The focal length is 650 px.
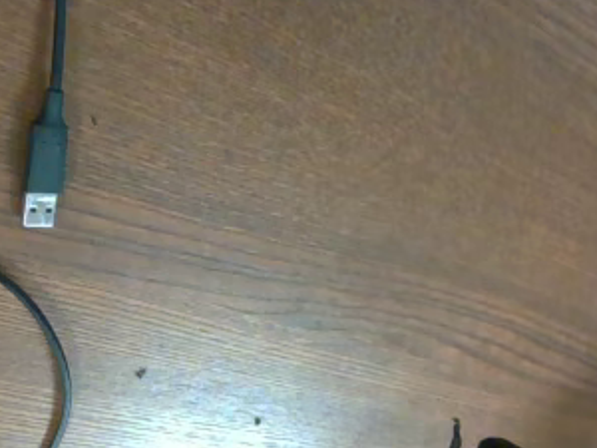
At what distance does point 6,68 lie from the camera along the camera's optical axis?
212 millimetres

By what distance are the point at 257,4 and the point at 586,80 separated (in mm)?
205

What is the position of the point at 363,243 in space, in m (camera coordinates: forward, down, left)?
(0.320, 0.010, -0.029)

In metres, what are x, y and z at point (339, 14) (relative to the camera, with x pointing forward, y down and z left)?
(0.284, -0.089, -0.016)

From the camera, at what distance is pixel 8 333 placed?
23.2 centimetres

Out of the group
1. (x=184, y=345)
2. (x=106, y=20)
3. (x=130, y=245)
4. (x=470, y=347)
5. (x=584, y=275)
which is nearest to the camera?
(x=106, y=20)

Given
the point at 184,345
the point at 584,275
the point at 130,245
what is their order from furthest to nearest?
1. the point at 584,275
2. the point at 184,345
3. the point at 130,245

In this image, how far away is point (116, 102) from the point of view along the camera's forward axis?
0.237 m

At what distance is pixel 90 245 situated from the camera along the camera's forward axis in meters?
0.243

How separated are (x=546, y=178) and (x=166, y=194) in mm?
223

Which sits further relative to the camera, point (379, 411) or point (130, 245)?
point (379, 411)

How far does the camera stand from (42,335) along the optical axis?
0.240 meters

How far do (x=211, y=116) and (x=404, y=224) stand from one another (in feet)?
0.392

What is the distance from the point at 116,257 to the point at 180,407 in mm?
79

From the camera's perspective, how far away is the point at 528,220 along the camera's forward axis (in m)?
0.382

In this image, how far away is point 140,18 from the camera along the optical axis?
0.235 m

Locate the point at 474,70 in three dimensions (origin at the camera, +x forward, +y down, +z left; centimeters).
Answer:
(33.5, -7.4, -8.2)

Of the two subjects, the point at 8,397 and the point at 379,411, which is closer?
the point at 8,397

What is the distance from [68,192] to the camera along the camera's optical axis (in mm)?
234

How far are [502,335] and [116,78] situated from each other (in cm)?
26.7

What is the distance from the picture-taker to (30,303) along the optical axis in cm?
23.3

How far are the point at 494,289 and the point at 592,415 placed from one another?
14.7cm

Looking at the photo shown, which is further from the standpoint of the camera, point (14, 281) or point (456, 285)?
point (456, 285)
